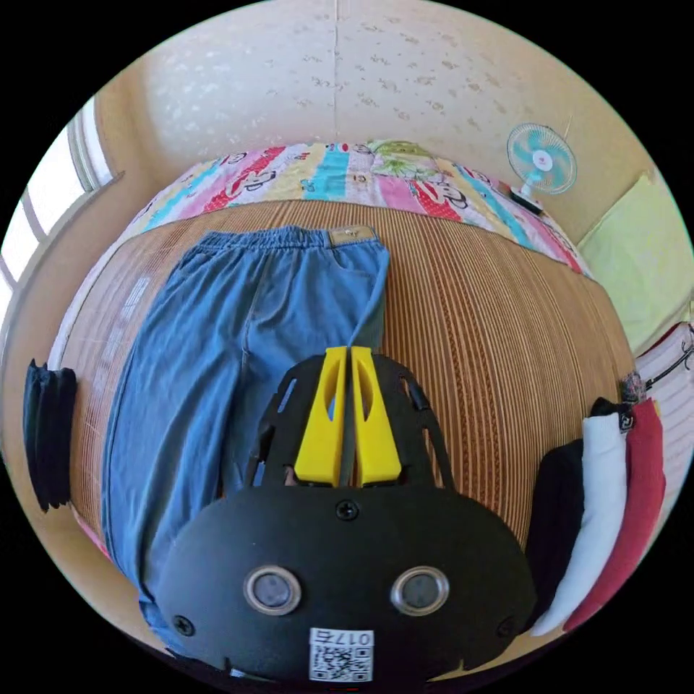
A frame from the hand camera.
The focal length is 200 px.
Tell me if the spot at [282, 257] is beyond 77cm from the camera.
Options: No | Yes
No
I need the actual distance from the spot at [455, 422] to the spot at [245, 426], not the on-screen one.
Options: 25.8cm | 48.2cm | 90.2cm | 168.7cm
25.8cm
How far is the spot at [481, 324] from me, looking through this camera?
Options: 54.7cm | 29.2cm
29.2cm
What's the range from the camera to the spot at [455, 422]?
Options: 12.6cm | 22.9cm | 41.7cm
22.9cm
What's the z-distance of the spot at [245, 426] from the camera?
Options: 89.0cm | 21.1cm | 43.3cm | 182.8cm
21.1cm
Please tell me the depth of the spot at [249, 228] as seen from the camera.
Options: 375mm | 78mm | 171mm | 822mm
375mm
